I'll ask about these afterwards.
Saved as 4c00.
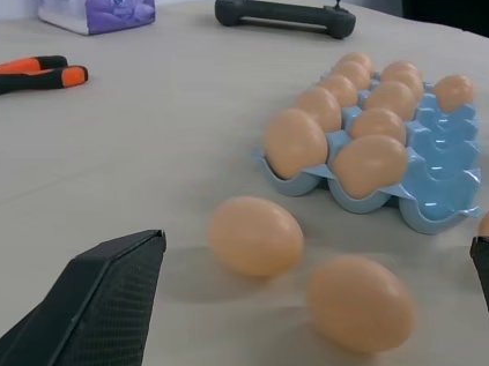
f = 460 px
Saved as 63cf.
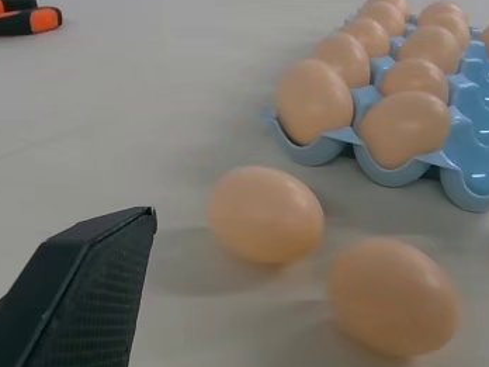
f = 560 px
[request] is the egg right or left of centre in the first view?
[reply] right
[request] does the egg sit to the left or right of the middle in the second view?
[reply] right
